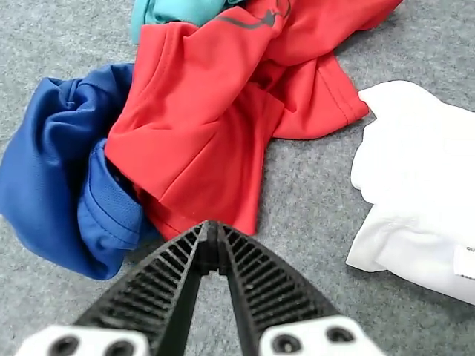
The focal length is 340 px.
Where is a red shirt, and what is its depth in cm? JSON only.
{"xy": [241, 81], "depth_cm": 22.0}
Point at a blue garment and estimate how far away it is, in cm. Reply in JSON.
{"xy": [68, 211], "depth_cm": 20.4}
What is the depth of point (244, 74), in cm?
22.1
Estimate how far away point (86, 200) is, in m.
0.21
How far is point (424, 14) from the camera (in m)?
0.28
